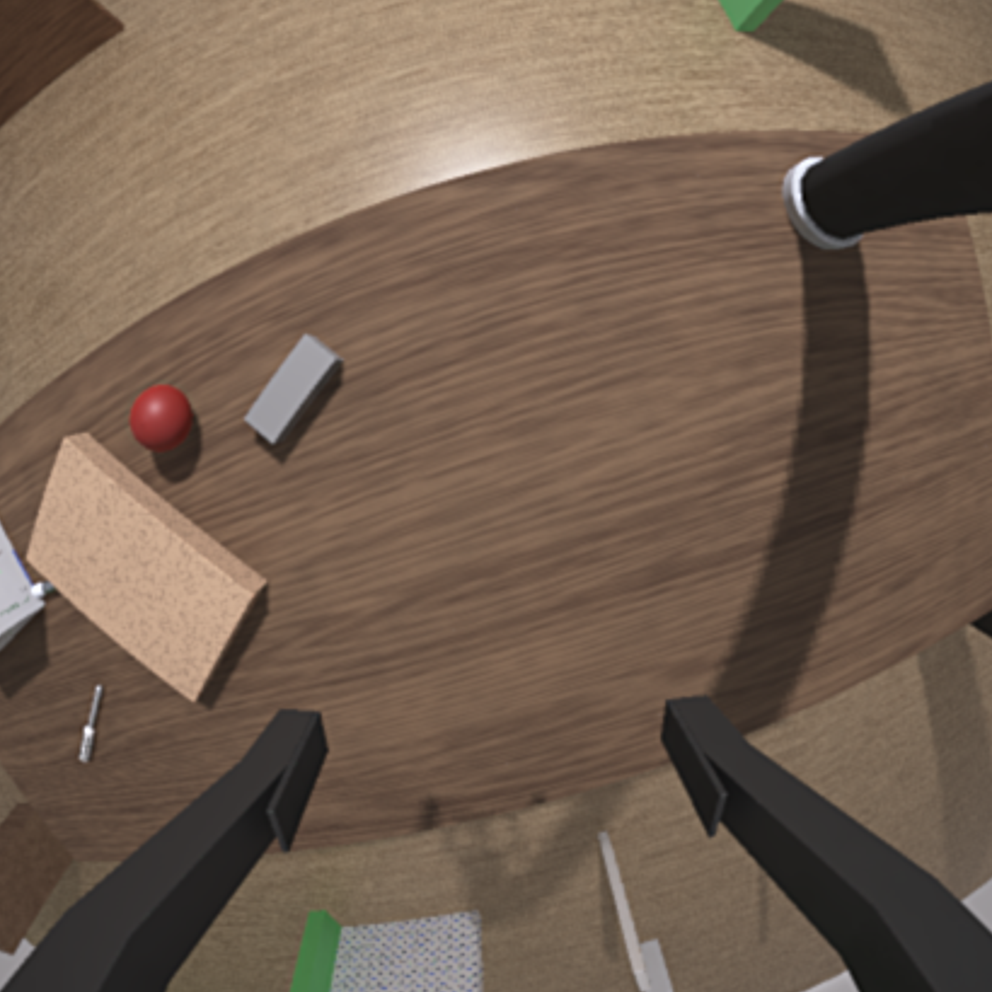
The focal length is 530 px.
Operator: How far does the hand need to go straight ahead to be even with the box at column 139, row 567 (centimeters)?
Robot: Looks like 28.8 cm.
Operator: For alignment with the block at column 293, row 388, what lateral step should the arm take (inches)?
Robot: Around 5.9 in to the left.
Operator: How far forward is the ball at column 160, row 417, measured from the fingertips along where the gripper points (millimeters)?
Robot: Roughly 267 mm ahead of the tips.
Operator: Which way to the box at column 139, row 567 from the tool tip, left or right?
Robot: Left, judging by the image.
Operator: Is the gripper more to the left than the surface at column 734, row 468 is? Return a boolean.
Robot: true
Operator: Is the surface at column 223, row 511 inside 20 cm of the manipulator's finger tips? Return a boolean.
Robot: false
